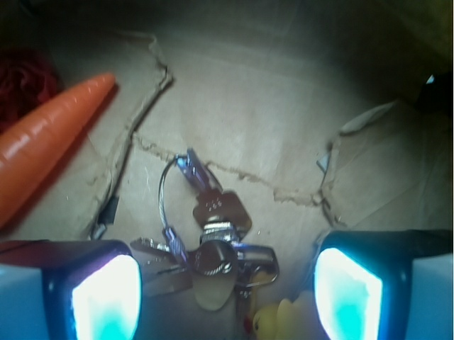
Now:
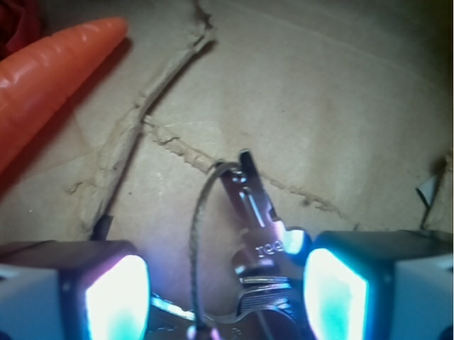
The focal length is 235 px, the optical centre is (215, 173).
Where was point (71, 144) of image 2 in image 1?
[88, 155]
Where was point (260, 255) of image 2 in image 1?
[209, 210]
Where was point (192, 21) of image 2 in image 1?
[157, 69]
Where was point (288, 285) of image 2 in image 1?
[230, 227]
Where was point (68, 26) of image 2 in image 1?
[75, 78]
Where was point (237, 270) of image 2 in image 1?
[199, 222]
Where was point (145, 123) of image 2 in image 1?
[133, 138]
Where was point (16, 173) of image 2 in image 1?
[54, 176]
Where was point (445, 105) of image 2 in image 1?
[339, 102]
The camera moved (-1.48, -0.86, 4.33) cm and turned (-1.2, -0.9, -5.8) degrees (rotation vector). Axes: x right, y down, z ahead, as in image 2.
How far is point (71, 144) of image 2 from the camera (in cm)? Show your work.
In image 1: (88, 155)
Lens distortion: too large to triangulate
Depth: about 7.0 cm
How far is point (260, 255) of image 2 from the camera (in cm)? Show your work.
In image 1: (209, 210)
Lens distortion: small
Corrected for the turn = (209, 210) rotated by (1.2, 0.9, 5.8) degrees = (209, 204)
Shift in x = 209 - 260 = -51 px
Pixels from centre = 209 - 215 = -6 px
Depth = (focal length * move right - pixels from centre * move ahead) / shift = (235 * (-1.48) - (-6) * 4.33) / (-51) = (-347.8 - (-25.98)) / (-51) = -321.82 / (-51) = 6.3 cm
